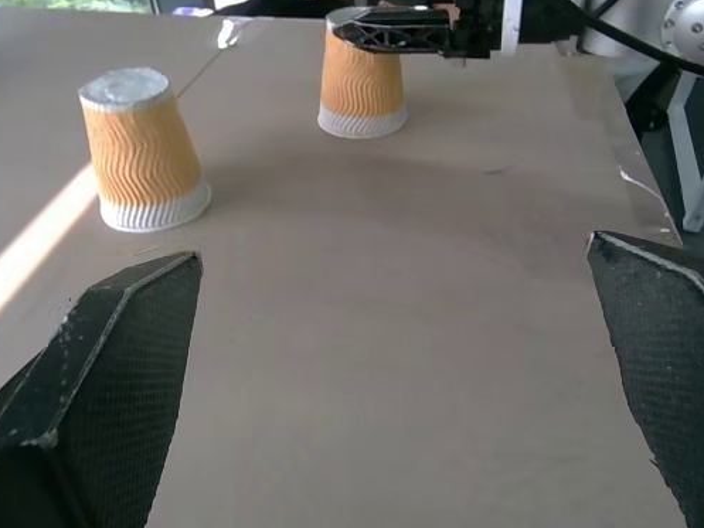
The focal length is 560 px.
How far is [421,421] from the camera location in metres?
0.25

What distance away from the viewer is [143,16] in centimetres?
65.4

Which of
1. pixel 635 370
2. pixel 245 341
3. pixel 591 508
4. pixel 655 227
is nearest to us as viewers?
pixel 635 370

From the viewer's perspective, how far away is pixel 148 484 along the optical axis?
0.07m

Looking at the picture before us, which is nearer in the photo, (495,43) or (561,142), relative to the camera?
(495,43)

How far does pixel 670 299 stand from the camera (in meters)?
0.08

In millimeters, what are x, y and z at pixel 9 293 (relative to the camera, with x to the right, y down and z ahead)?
(-194, 17, 311)

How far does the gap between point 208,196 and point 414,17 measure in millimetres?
175

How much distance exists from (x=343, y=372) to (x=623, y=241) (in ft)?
0.63

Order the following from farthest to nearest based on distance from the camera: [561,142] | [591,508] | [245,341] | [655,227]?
1. [561,142]
2. [655,227]
3. [245,341]
4. [591,508]

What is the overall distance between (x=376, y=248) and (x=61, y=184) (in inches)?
9.16

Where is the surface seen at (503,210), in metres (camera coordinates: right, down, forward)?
(0.098, -0.035, 0.362)

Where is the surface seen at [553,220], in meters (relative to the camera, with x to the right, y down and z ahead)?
(0.127, -0.028, 0.353)

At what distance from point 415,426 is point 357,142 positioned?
0.25 metres

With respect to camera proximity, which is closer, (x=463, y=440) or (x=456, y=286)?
(x=463, y=440)

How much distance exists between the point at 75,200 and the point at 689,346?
1.269ft

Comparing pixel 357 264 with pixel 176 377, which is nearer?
pixel 176 377

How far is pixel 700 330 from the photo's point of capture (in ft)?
0.23

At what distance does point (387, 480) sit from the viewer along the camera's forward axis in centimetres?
22.9

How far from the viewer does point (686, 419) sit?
0.07 m

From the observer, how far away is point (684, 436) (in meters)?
0.07

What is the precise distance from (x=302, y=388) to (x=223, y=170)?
20.2cm

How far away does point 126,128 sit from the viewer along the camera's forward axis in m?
0.31
